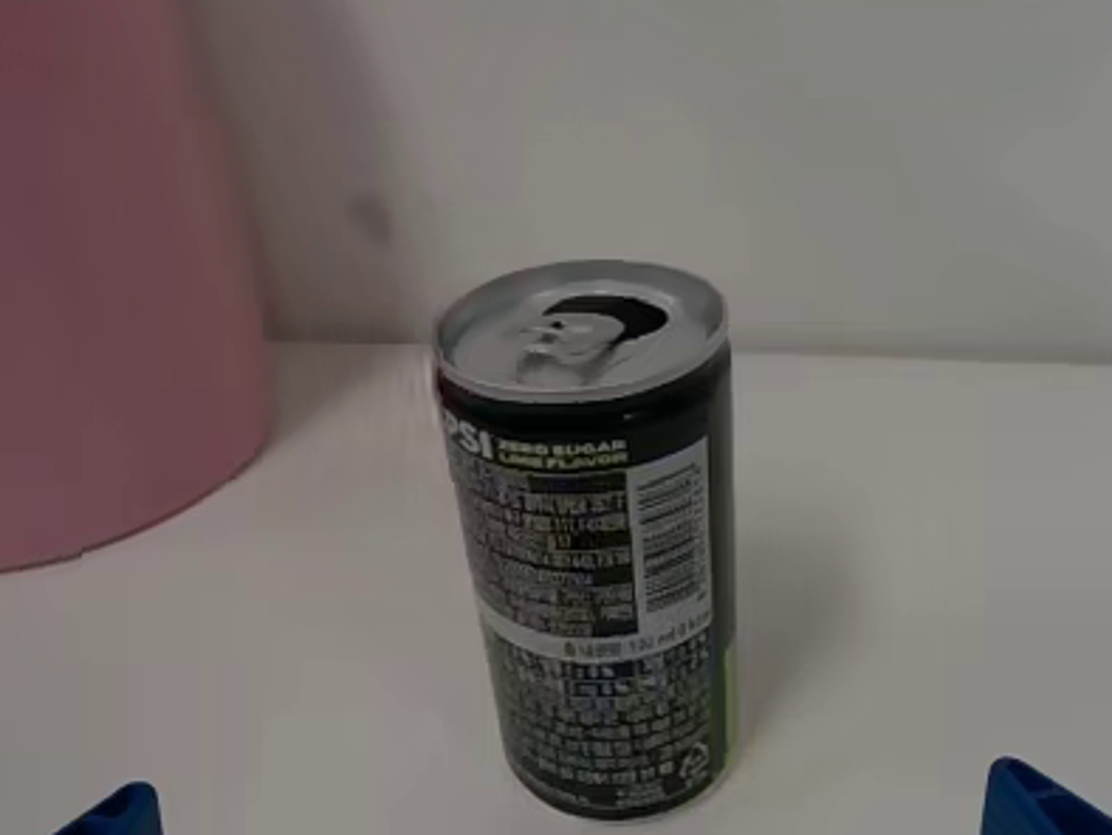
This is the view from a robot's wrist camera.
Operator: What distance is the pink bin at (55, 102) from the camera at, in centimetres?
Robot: 28.0 cm.
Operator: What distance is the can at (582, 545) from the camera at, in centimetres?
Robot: 19.1 cm.
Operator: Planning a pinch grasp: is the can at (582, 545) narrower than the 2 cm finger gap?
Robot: No.
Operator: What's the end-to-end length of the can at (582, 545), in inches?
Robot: 4.4 in.
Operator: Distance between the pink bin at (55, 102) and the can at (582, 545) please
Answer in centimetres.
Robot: 19.3 cm.
